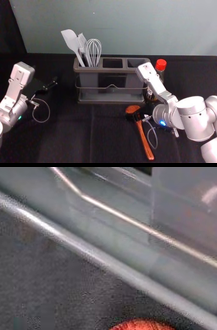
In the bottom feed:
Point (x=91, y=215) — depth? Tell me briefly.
In camera coordinates, point (x=91, y=215) has a depth of 8.5 in.
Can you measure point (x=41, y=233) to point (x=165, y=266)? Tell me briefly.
Going straight from point (x=41, y=233) to point (x=165, y=266) covers 3.3 in.
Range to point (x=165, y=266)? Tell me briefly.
Point (x=165, y=266) lies at roughly 7.8 in from the camera.
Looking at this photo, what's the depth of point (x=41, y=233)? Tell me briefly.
The range from the camera to point (x=41, y=233) is 8.7 in.
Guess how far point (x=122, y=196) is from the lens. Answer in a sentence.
In this image, the depth of point (x=122, y=196) is roughly 8.8 in.
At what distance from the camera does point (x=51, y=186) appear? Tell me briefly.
Point (x=51, y=186) appears at a camera distance of 8.8 in.
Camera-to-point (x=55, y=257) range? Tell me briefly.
The scene depth at point (x=55, y=257) is 8.4 in.
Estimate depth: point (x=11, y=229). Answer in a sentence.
The distance between the camera and point (x=11, y=229) comes out to 8.8 in.
